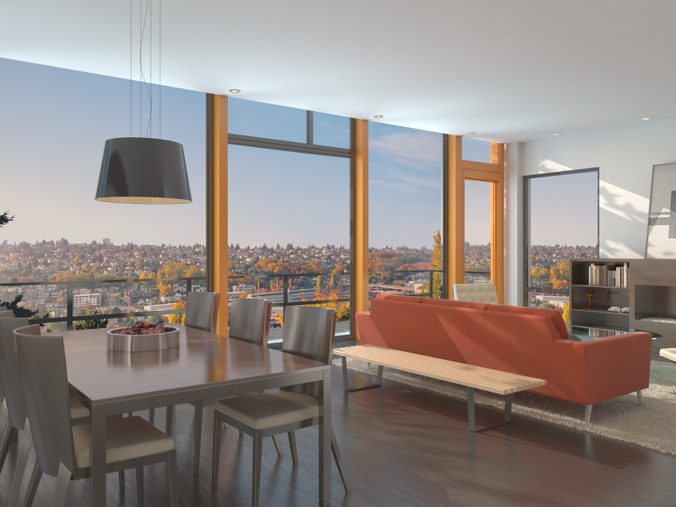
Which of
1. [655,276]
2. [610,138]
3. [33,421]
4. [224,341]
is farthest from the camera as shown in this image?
[610,138]

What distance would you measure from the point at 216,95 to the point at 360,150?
2.26 meters

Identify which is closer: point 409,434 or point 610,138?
point 409,434

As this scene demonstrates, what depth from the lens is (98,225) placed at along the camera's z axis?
6.35 m

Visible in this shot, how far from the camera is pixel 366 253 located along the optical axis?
27.5ft

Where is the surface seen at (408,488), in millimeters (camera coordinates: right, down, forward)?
(388, 1310, 3199)

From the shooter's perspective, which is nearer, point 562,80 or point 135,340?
point 135,340

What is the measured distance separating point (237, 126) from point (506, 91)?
3278 mm

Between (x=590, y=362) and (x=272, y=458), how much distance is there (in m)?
2.32

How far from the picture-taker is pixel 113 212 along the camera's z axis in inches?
254

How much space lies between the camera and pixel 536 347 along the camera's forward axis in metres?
4.44

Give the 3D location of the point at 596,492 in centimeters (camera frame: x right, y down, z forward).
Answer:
(139, 131, 315)

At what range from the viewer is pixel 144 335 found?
3405 mm

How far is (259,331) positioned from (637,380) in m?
3.00

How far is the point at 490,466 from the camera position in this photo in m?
3.52

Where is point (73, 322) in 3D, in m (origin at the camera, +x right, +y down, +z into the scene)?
(-2.80, 0.78, 6.20)

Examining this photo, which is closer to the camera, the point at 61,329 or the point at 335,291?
the point at 61,329

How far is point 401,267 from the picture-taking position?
29.7 ft

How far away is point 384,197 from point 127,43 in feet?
14.9

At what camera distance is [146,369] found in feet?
9.51

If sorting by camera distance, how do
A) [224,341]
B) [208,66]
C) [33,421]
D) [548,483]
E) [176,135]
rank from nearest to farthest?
[33,421], [548,483], [224,341], [208,66], [176,135]

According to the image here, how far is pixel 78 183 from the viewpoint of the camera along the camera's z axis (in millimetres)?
6228

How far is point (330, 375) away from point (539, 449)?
1708 mm
